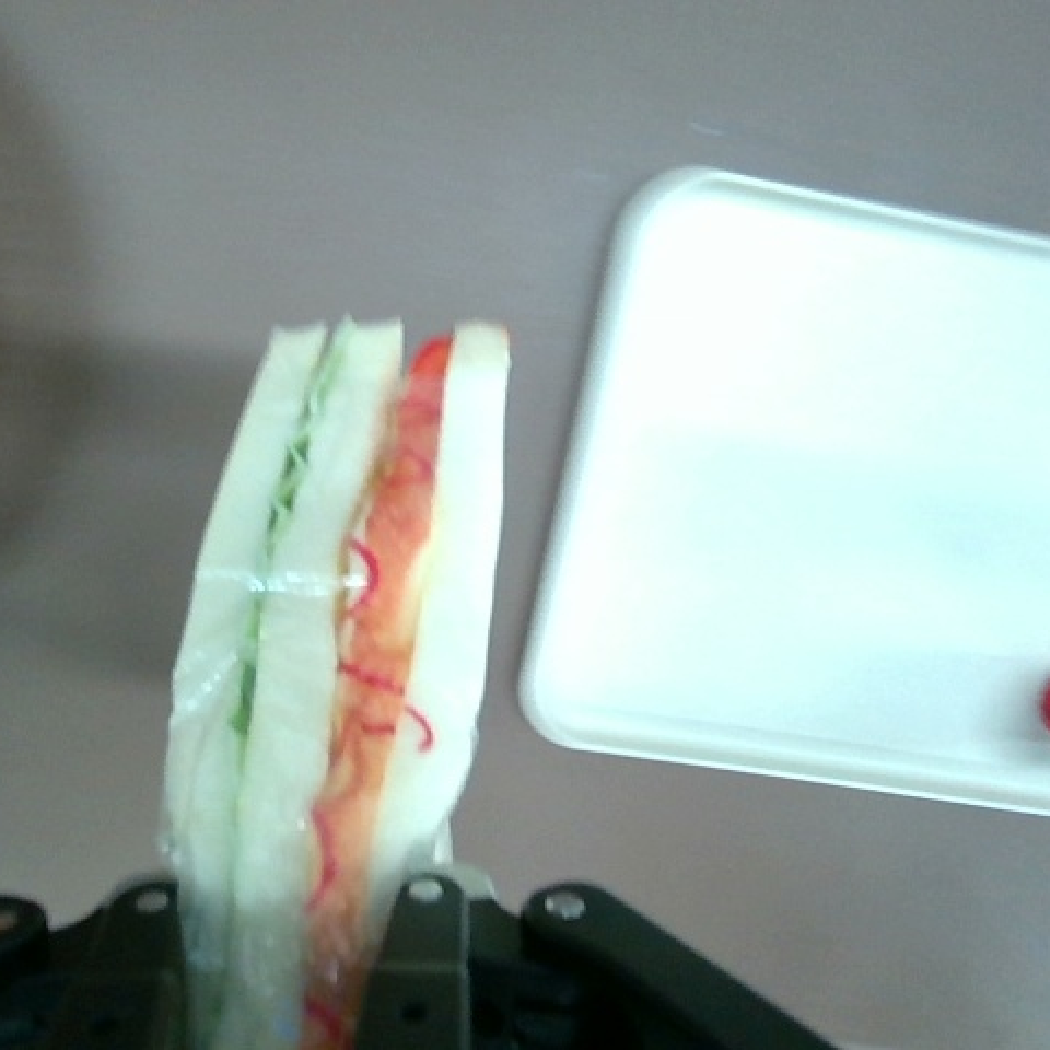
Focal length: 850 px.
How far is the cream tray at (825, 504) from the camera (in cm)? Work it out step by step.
Real span ~ 27.2 cm
Edge pixels: (821, 782), (903, 210)
Apparent span = sqrt((903 - 821)**2 + (782 - 210)**2) = 578 px
Distance from the camera = focal length * real span / apparent span = 850 * 27.2 / 578 = 40.0 cm
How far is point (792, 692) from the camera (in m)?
0.41
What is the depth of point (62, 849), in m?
0.43
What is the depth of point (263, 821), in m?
0.12
